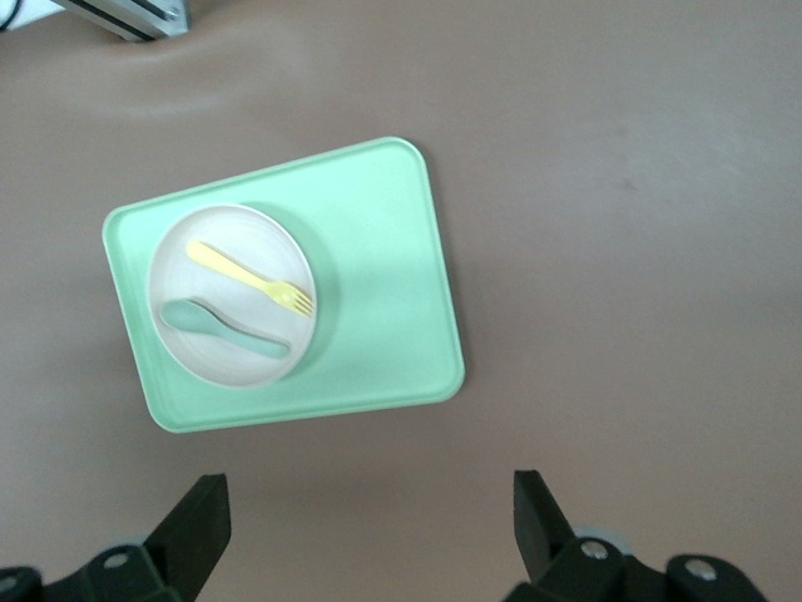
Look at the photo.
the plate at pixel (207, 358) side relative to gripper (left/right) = left
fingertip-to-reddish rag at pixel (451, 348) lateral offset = reddish rag not visible
